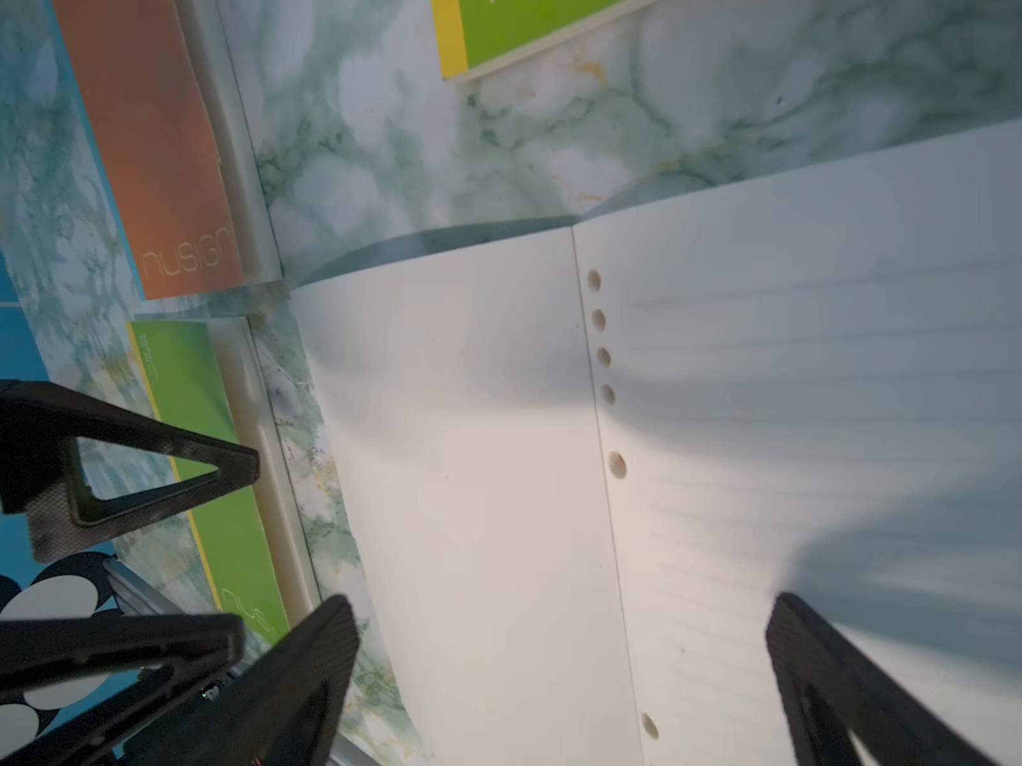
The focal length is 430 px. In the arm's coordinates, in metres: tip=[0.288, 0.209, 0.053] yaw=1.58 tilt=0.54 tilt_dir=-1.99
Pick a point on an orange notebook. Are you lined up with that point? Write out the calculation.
Orange notebook: pixel (160, 165)
Going straight down, the gripper lands at: (610, 522)
Gap right in the picture ≈ -0.224 m
Gap up in the picture ≈ 0.111 m
Picture right, in the arm's axes = (cos(yaw), sin(yaw)) = (cos(1.58), sin(1.58)) = (-0.009, 1.000)
Picture up, in the arm's axes = (-sin(yaw), cos(yaw)) = (-1.000, -0.009)
Move = gap right × picture right + gap up × picture up = -0.224 × (-0.009, 1.000) + 0.111 × (-1.000, -0.009) = (-0.109, -0.225) m
Target = tip + move = (0.288, 0.209) + (-0.109, -0.225) = (0.179, -0.016) m
Length of the move = √((-0.109)² + (-0.225)²) = 0.250 m
Lined up (within 0.02 m)? 0.250 ≥ 0.02, so no
